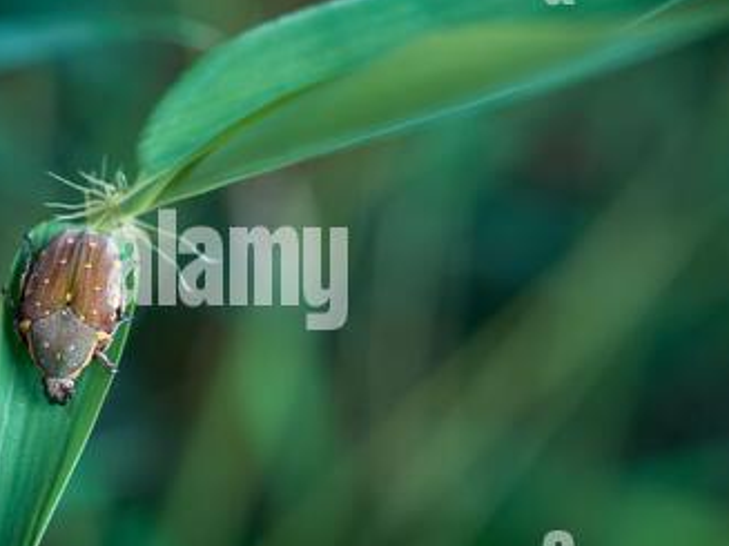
Longest visible extent of the beetle shell @ 70,306?

2.0 cm.

How much jaw opening does the beetle shell @ 70,306 require?

1.2 cm.

